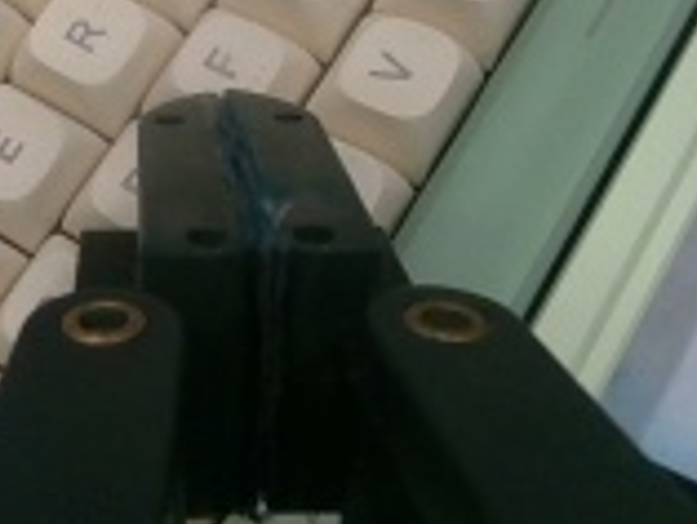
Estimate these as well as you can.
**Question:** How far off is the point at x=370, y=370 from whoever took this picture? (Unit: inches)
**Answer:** 3.2 inches

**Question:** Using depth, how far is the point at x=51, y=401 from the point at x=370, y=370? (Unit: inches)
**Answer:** 1.0 inches

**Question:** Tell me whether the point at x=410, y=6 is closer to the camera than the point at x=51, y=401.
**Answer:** No

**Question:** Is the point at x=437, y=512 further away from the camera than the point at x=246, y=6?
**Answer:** No

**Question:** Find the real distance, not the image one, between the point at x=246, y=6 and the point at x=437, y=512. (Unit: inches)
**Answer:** 3.1 inches

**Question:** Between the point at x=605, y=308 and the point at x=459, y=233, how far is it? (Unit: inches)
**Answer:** 0.8 inches

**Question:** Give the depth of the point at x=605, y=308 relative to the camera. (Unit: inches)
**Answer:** 4.8 inches

